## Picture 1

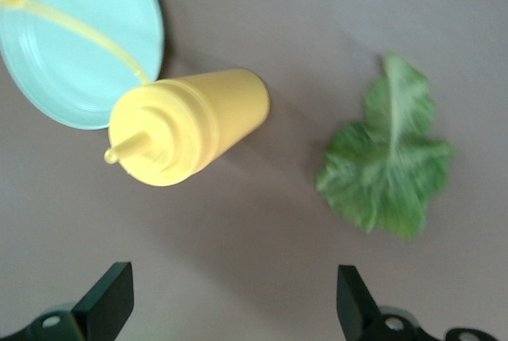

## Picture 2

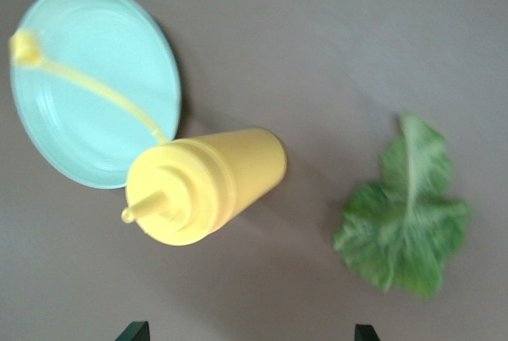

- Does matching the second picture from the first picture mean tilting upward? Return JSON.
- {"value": "yes"}
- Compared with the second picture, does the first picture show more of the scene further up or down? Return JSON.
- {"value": "down"}
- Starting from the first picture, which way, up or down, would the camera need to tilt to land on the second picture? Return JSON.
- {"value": "up"}
